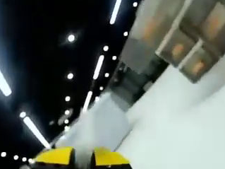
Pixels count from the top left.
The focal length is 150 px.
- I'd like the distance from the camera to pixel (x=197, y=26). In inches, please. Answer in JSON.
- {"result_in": 10.8}
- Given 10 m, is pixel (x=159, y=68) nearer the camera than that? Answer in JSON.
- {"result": true}
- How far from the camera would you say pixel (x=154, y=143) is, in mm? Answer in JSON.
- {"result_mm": 369}
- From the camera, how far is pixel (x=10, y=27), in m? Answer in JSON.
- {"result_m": 1.894}
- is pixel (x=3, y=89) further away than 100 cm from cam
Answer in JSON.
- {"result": true}
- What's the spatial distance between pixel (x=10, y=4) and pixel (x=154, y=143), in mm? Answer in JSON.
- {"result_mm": 2441}
